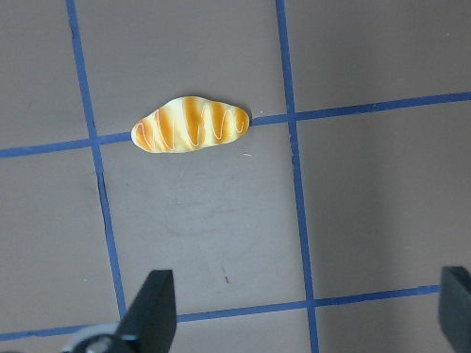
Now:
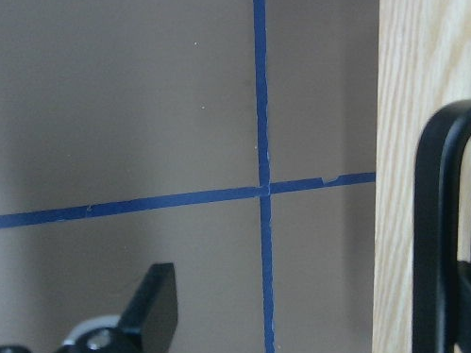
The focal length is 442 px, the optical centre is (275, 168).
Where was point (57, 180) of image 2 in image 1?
[356, 86]
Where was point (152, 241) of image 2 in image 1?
[412, 128]
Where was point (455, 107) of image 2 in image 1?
out of view
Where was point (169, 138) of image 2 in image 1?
[424, 57]
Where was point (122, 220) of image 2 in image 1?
[393, 113]
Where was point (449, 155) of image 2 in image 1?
out of view
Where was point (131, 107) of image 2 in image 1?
[401, 37]
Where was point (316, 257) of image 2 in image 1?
out of view
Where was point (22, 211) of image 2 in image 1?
[336, 106]
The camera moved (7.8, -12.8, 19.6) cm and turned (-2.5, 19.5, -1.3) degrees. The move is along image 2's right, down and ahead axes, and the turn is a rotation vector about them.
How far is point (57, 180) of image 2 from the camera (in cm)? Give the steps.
Same point in image 1: (356, 86)
Lens distortion: small
Without the rotation = (356, 86) rotated by (2.5, -19.5, 1.3) degrees = (206, 66)
Shift in x = 206 - 57 = 149 px
Pixels from centre = 206 - 275 = -69 px
Depth = (focal length * move right - pixels from centre * move ahead) / shift = (442 * 7.8 - (-69) * 19.6) / 149 = (3447.6 - (-1352.4)) / 149 = 4800 / 149 = 32.2 cm
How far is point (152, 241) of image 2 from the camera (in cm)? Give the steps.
Same point in image 1: (412, 128)
Lens distortion: small
Without the rotation = (412, 128) rotated by (2.5, -19.5, 1.3) degrees = (259, 112)
Shift in y = 112 - 241 = -129 px
Pixels from centre = 112 - 168 = -56 px
Depth = (focal length * move down - pixels from centre * move ahead) / shift = (442 * (-12.8) - (-56) * 19.6) / (-129) = (-5657.6 - (-1097.6)) / (-129) = -4560 / (-129) = 35.3 cm
